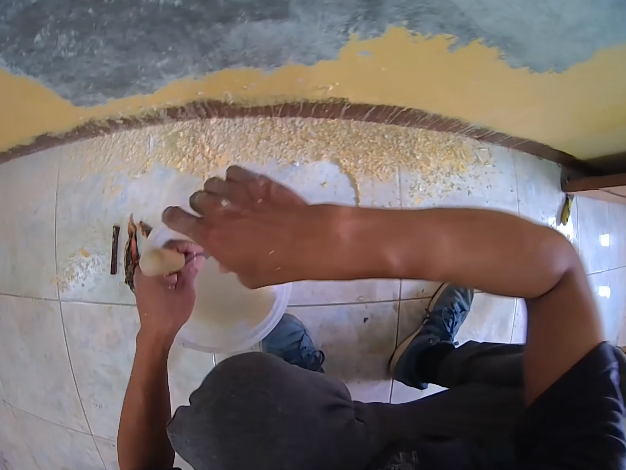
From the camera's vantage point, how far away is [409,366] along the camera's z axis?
52.6 cm

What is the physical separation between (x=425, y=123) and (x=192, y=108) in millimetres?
477

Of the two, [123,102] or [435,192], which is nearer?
[123,102]

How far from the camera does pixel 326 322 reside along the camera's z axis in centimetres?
57.4

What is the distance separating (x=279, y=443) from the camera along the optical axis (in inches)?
5.08

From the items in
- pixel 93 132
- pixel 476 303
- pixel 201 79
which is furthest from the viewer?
pixel 476 303

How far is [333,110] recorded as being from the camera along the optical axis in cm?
52.9

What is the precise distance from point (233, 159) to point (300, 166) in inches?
5.28

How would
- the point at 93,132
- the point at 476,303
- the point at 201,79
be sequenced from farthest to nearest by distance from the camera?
the point at 476,303, the point at 93,132, the point at 201,79

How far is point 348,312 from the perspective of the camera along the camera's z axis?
22.84 inches

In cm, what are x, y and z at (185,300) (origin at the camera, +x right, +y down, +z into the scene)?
(-14.4, 7.4, 30.3)

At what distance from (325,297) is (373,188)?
0.241 m

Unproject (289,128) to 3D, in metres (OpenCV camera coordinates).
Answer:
(-0.044, -0.215, 0.562)

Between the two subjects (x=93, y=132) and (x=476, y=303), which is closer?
(x=93, y=132)

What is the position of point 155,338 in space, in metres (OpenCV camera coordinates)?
(-0.175, 0.116, 0.276)

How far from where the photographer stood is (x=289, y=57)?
344 millimetres

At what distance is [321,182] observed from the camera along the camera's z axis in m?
0.573

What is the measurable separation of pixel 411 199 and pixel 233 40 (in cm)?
46.6

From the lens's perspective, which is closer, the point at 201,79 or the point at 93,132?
the point at 201,79

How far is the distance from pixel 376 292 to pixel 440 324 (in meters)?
0.153

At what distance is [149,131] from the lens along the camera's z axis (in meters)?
0.517

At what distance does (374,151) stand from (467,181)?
0.253 meters

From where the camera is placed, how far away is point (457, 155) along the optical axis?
62.3cm
